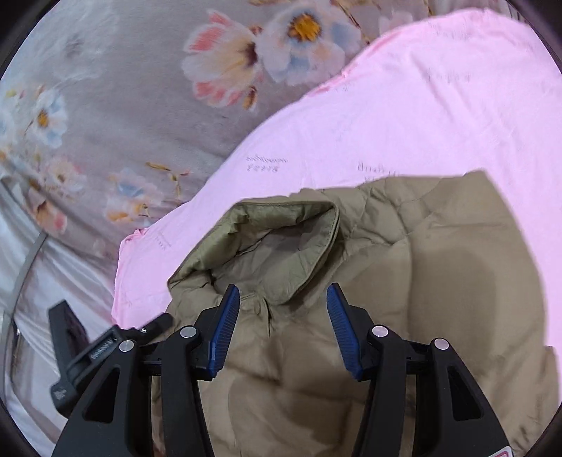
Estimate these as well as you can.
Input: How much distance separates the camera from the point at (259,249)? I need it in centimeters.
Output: I'd estimate 26.0 cm.
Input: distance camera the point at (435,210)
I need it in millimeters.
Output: 122 mm from the camera.
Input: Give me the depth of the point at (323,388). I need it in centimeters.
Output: Roughly 11.3 cm.
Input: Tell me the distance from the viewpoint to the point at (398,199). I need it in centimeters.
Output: The camera is 15.7 cm from the point at (398,199).
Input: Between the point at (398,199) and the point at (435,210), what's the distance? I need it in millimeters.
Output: Close to 38 mm.
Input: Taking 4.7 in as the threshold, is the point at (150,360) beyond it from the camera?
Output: no
